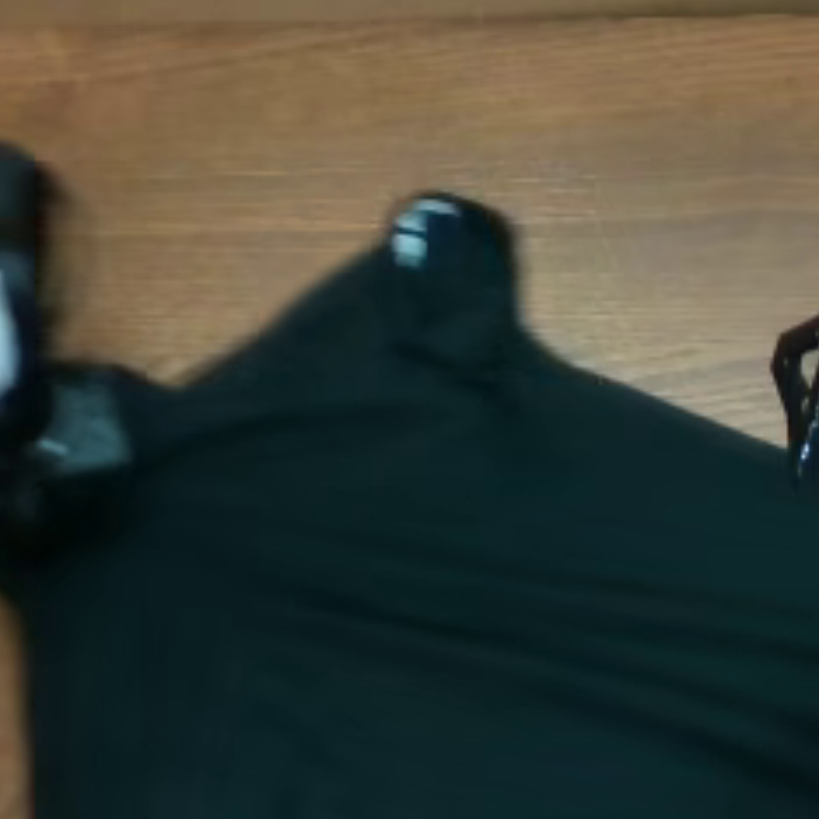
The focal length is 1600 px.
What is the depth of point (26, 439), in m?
0.799
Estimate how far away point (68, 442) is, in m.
0.837
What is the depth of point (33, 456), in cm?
81.9
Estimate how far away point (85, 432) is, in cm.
84.9
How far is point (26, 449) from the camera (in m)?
0.810
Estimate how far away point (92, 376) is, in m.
0.861
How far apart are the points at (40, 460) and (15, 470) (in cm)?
1.5
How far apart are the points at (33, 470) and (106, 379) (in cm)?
6.6
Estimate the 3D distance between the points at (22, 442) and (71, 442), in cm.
4.4
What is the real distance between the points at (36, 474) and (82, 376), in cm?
6.1
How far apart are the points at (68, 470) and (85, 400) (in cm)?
4.1
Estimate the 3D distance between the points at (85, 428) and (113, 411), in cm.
1.8
